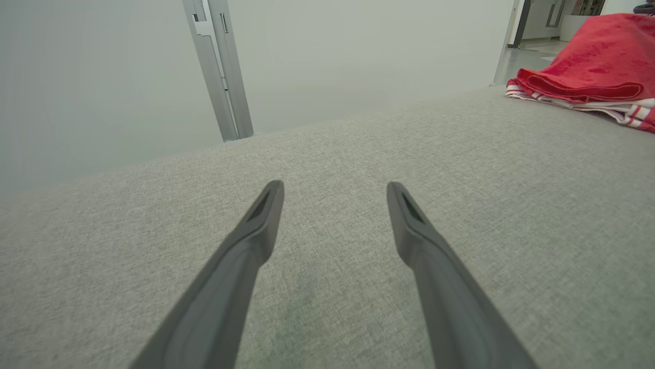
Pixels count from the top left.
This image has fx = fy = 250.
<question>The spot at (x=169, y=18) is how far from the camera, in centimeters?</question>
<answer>45.2</answer>
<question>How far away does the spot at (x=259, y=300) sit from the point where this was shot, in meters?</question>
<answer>0.116</answer>
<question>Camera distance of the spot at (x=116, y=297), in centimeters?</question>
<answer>11.9</answer>
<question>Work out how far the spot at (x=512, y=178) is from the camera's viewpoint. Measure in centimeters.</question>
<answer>18.8</answer>
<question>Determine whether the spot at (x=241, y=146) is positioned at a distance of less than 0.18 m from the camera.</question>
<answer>No.</answer>
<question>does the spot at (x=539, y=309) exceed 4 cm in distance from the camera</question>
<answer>Yes.</answer>
